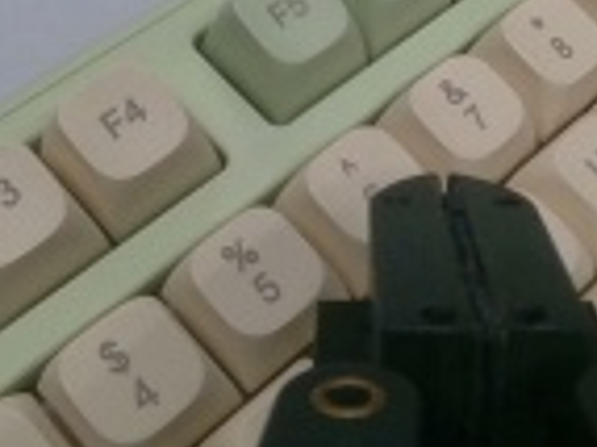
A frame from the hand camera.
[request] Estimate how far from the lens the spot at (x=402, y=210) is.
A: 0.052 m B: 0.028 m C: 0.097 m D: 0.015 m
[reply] C
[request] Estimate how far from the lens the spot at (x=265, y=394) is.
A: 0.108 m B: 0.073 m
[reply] A
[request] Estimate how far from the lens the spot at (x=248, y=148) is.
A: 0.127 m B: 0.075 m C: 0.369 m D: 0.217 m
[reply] A
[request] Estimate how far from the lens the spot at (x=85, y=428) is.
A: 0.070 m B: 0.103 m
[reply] B
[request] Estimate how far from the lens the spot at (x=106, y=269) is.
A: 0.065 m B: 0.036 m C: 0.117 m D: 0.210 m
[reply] C
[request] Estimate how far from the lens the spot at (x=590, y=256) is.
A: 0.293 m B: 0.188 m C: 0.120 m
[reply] C
